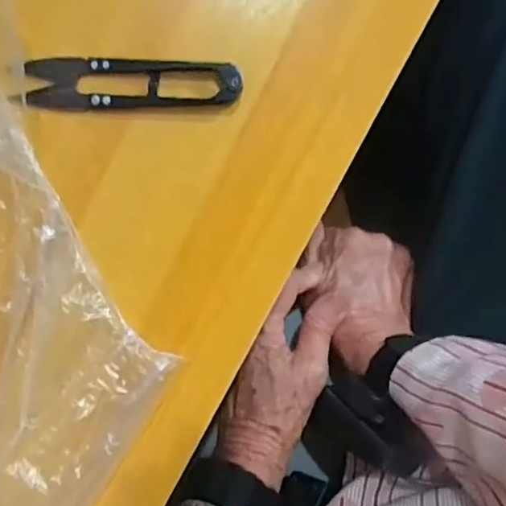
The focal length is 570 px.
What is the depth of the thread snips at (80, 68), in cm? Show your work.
Endpoints: (10, 96), (240, 95)
True span: about 10.4 cm
Span in pixels = sqrt((240 - 10)^2 + (96 - 95)^2) = 230 px
Distance = focal length * true span / span in pixels = 570 * 10.4 / 230 = 25.8 cm
